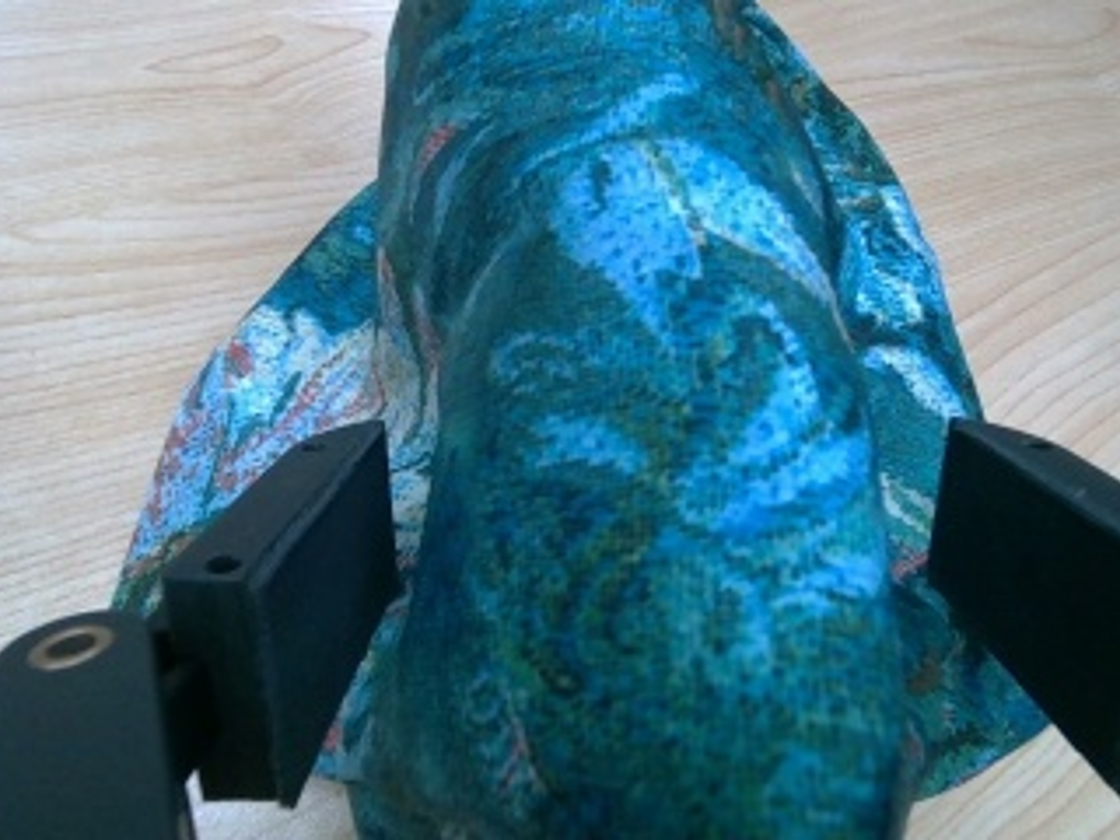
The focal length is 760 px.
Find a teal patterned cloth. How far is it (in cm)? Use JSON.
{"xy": [621, 299], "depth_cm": 6.5}
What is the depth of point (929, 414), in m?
0.11
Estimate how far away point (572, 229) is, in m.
0.07
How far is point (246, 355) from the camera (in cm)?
12.8
